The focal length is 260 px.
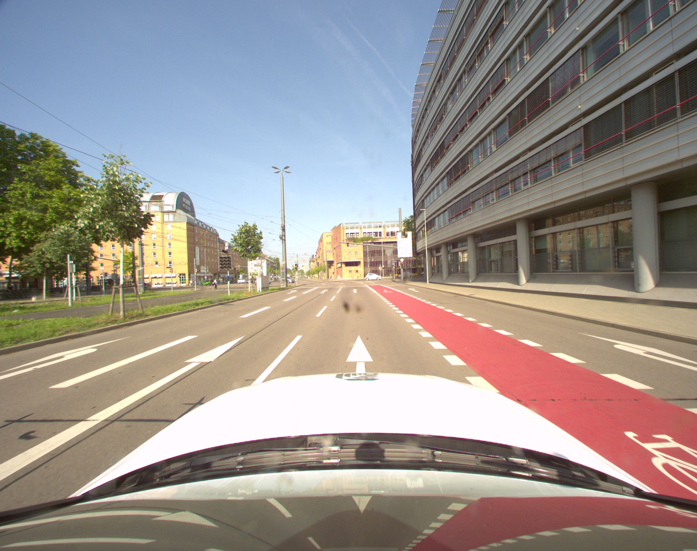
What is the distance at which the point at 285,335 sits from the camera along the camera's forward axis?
6555mm

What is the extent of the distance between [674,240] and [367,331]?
11535 millimetres

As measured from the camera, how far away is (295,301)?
15.1 meters

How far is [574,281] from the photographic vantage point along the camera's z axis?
12.5 metres

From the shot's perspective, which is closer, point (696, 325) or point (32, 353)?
point (32, 353)

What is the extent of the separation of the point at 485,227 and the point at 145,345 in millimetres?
19376

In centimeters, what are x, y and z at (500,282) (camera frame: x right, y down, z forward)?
(997, 54, 1773)

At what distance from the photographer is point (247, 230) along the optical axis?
2104cm

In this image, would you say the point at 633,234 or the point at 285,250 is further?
the point at 285,250

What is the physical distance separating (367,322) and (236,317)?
4.92m

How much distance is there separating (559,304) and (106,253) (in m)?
106

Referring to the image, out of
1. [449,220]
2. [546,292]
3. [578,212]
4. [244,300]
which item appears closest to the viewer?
[578,212]

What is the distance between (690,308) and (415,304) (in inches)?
345

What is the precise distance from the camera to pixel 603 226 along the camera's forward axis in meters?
11.8

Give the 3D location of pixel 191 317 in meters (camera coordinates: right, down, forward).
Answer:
(-6.09, 1.62, 9.77)

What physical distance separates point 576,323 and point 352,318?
22.0ft

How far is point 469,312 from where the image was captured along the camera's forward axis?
10021mm

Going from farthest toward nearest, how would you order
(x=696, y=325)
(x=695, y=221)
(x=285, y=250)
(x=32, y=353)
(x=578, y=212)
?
(x=285, y=250)
(x=578, y=212)
(x=695, y=221)
(x=696, y=325)
(x=32, y=353)

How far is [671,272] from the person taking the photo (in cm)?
912

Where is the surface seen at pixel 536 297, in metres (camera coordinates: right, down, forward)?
(8.86, 1.14, 12.62)

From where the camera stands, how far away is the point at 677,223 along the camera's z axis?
9.31m

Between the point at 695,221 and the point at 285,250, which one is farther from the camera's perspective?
the point at 285,250

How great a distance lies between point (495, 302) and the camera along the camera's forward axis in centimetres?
1285
